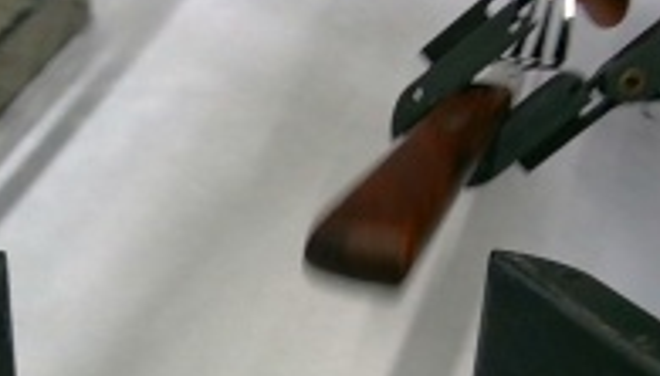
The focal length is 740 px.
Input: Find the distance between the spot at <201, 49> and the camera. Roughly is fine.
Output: 273 millimetres
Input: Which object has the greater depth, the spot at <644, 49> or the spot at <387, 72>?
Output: The spot at <387, 72>
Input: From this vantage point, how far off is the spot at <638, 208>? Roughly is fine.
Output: 270 millimetres
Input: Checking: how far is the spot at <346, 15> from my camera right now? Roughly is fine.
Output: 301 millimetres
